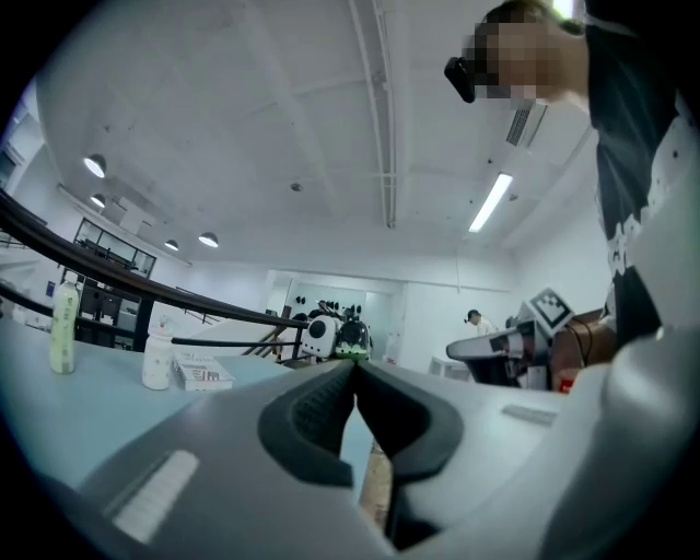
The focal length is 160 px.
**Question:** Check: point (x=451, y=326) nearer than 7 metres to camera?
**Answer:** Yes

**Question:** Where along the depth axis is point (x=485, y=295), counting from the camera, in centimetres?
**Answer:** About 302.7 centimetres

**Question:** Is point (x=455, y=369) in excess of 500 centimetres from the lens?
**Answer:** No

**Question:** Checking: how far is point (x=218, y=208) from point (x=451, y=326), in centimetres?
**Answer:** About 682.9 centimetres

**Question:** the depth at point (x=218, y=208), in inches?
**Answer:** About 153.7 inches

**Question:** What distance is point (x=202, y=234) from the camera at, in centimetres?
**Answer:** About 310.4 centimetres

